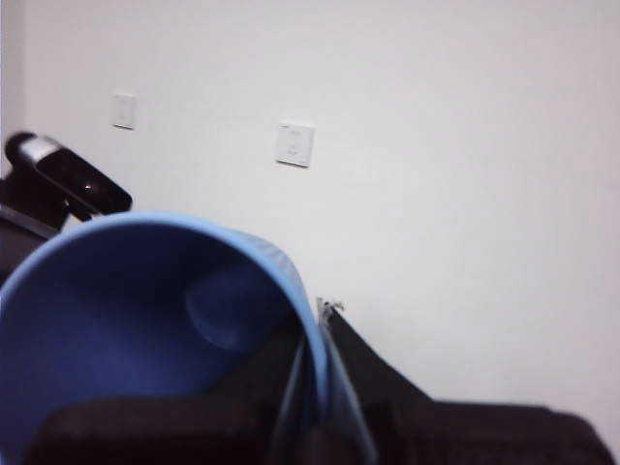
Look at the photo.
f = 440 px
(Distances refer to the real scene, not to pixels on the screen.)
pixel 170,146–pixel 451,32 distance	66.8cm
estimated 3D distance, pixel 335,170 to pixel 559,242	44.5cm
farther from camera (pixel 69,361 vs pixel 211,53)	pixel 211,53
